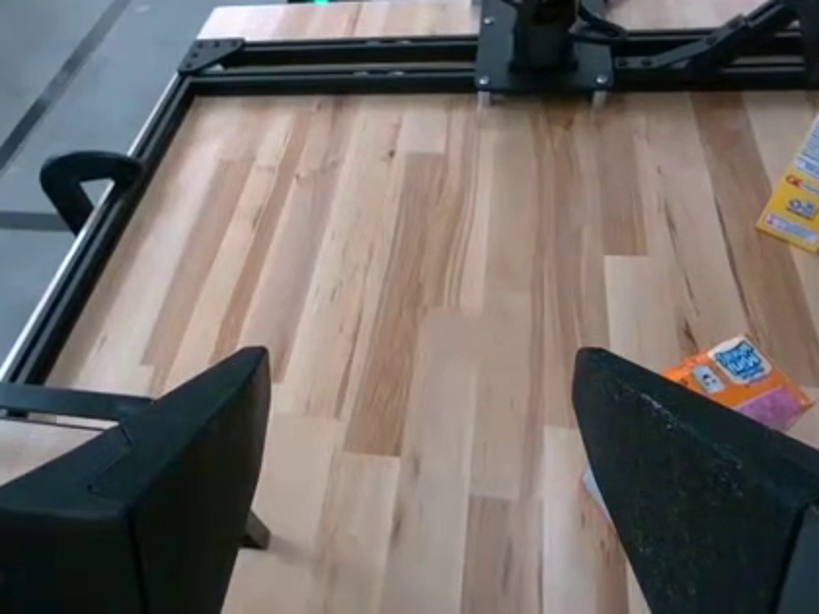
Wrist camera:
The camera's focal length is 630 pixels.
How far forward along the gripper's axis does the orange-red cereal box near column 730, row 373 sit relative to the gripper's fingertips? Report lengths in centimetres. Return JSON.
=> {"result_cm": 15.0}
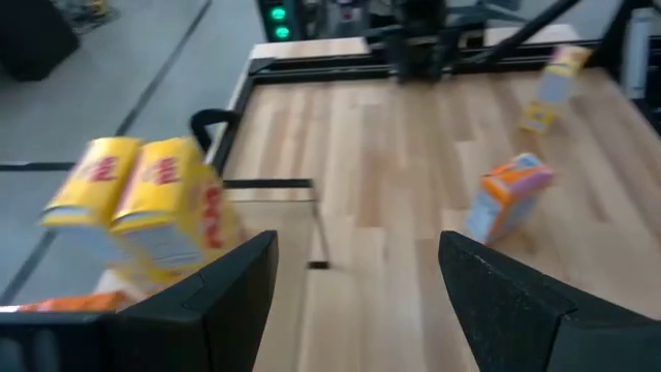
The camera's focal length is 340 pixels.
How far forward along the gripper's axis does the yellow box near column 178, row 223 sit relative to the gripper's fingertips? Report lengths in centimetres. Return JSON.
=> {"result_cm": 8.6}
